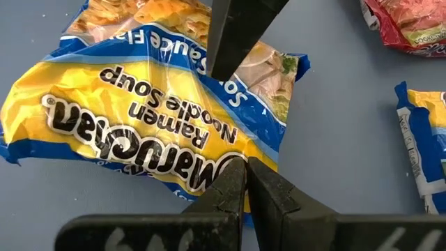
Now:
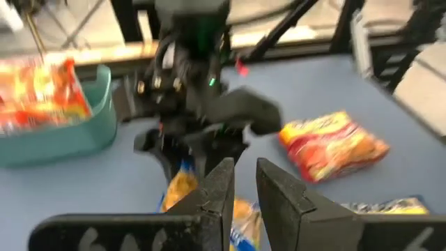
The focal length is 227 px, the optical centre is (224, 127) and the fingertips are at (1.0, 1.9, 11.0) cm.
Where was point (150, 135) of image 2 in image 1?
out of view
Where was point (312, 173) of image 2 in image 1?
[409, 34]
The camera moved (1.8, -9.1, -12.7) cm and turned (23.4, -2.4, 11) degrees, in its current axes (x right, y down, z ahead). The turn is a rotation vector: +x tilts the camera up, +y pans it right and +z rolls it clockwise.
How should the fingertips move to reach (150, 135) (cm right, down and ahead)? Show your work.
In image 1: out of view, so can't triangulate
Depth by eye ≈ 25.4 cm
Right of the camera = (x − centre x) × depth ÷ focal length = (150 − 224) × 25.4 ÷ 227 = -8.3 cm
Down from the camera = (y − centre y) × depth ÷ focal length = (135 − 127) × 25.4 ÷ 227 = 0.9 cm
Offset = (right, down, depth) − fingertips = (-8.3, 0.9, 25.4) − (1.0, 1.9, 11.0) = (-9.3, -1.0, 14.4) cm
Would the fingertips close on that exact spot? no
